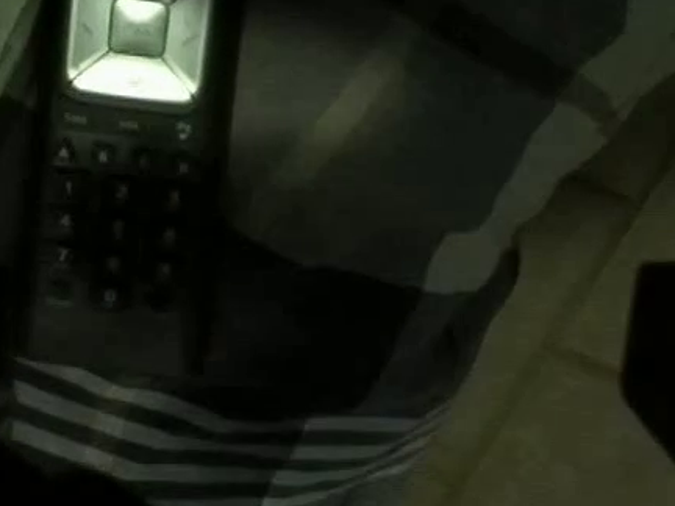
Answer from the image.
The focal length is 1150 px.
Question: dist the point at (89, 324) to the point at (261, 105)?
A: 70 millimeters
B: 39 millimeters
C: 21 millimeters
Answer: A

Question: Tell me by how much the point at (447, 213) is farther from the camera than the point at (210, 32).
A: 72 millimeters
B: 43 millimeters
C: 120 millimeters
D: 26 millimeters
Answer: A

Question: Compute the norm of the vector from the point at (160, 75) to the point at (85, 328).
A: 71 millimeters
B: 149 millimeters
C: 103 millimeters
Answer: A

Question: Work out how far the point at (85, 328) is from the camera's viewpoint.
A: 191 millimeters
B: 127 millimeters
C: 288 millimeters
Answer: C

Question: Estimate how far from the lens the point at (261, 105) is.
A: 1019 millimeters
B: 1944 millimeters
C: 280 millimeters
D: 534 millimeters
Answer: C

Question: Tell me the distance from the viewpoint to the point at (2, 142).
A: 264 millimeters
B: 555 millimeters
Answer: A

